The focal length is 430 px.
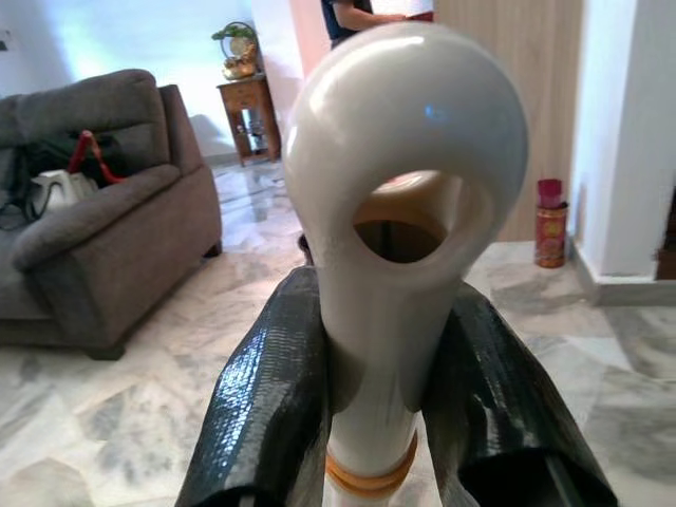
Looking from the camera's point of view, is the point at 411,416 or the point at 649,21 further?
the point at 649,21

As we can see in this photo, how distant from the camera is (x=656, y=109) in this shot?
0.987m

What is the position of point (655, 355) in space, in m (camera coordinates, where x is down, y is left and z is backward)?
(0.262, -0.786, -1.060)

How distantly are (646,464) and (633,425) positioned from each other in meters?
0.084

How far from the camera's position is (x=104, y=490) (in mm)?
1030

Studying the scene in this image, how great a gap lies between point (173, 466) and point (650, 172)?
138.7 cm

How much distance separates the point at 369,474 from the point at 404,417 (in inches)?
0.85

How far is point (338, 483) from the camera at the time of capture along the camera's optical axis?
0.318 feet

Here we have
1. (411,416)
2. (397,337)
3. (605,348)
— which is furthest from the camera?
(605,348)

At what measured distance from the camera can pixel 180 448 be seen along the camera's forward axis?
1100 mm

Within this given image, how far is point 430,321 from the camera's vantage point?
67 mm

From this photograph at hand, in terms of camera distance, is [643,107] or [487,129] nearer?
[487,129]

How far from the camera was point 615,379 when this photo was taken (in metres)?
1.026

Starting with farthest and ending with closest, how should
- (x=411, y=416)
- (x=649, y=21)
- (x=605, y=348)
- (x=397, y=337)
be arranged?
(x=605, y=348) → (x=649, y=21) → (x=411, y=416) → (x=397, y=337)

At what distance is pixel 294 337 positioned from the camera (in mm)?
65

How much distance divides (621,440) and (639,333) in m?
0.353

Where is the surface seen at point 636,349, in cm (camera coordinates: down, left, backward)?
(25.3, -75.8, -108.9)

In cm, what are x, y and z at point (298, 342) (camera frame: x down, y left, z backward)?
(1.4, 0.6, -6.4)

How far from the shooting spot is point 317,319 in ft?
0.235

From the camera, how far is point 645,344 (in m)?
1.092

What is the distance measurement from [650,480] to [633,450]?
57mm

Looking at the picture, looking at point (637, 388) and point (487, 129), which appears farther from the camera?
point (637, 388)

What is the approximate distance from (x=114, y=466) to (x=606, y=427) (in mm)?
1185
